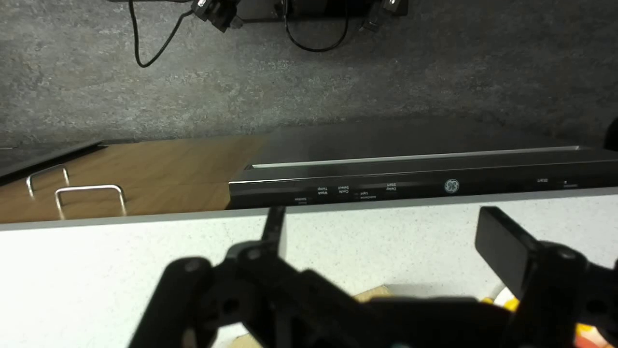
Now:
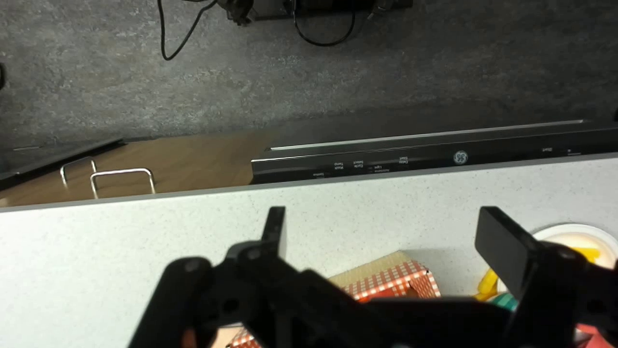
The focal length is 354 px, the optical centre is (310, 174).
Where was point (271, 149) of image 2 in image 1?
[253, 166]
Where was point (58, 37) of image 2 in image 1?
[37, 32]
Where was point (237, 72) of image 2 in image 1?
[225, 75]
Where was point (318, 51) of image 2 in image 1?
[310, 57]
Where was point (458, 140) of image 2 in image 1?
[450, 167]
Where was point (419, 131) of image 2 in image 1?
[410, 151]
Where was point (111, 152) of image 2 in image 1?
[89, 157]
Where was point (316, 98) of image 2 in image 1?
[306, 105]
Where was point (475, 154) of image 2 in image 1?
[467, 182]
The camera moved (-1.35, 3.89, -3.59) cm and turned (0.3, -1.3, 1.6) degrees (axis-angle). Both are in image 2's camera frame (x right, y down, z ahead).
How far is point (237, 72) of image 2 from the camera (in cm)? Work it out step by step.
Match in image 1: (225, 75)
Lens distortion: small
Without the rotation = (225, 75) rotated by (-0.3, 1.3, -1.6) degrees = (231, 80)
Disparity in y = 80 - 72 = 8 px, too small to triangulate
Depth by eye ≈ 129.4 cm
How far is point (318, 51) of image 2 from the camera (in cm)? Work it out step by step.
Match in image 1: (310, 57)
Lens distortion: small
Without the rotation = (310, 57) rotated by (-0.3, 1.3, -1.6) degrees = (315, 59)
Disparity in y = 59 - 51 = 8 px, too small to triangulate
Depth by eye ≈ 126.3 cm
